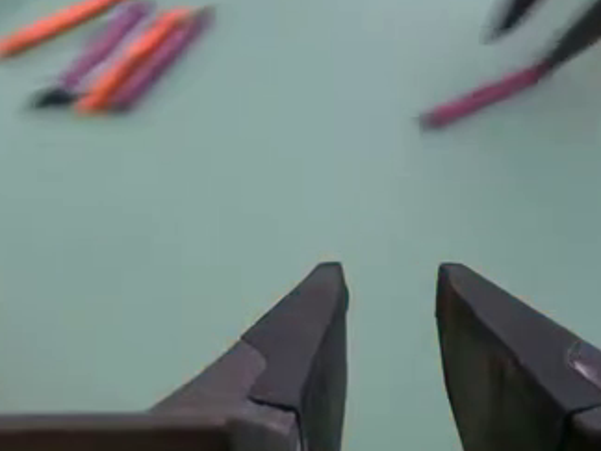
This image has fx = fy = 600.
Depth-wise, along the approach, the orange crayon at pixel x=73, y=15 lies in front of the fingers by 28 centimeters.
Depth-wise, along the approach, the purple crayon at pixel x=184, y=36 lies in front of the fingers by 27 centimeters.
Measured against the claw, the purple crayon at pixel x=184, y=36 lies left.
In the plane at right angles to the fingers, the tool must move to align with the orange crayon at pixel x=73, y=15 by 17 centimeters left and 3 centimeters up.
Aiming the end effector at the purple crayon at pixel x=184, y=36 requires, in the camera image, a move up.
